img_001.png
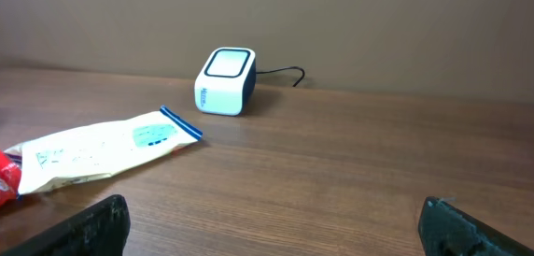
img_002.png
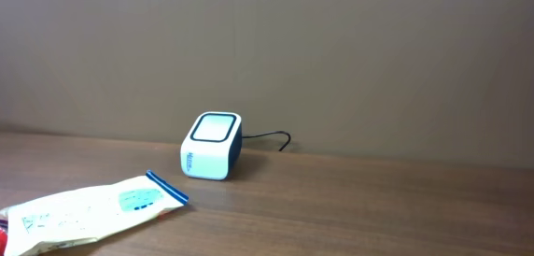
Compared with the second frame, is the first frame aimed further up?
no
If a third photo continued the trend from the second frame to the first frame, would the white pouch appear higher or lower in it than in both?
higher
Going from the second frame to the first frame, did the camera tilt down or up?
down
